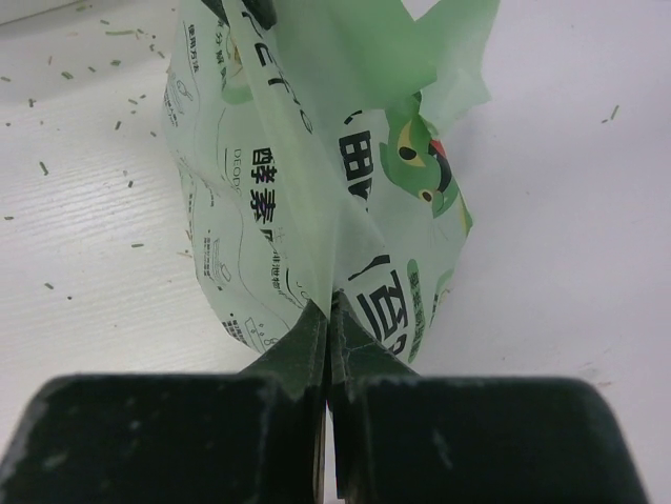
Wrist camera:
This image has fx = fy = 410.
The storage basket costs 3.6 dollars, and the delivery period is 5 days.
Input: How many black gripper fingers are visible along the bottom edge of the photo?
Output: Two
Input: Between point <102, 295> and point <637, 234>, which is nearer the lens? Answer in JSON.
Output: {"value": "point <102, 295>"}
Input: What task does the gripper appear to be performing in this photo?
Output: Handling a plastic package
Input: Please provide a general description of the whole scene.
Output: A crumpled, pale green plastic package with dark printed characters and a cartoon green bird is seen between the black fingers of a gripper. Behind it is a whitish surface. Small greenish-brown pellets or fragments are scattered across that surface, mostly on the left.
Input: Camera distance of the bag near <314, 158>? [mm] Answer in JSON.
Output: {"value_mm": 112}
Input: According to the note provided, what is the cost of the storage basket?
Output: The storage basket costs 3.6 dollars.
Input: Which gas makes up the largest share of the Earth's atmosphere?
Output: Nitrogen
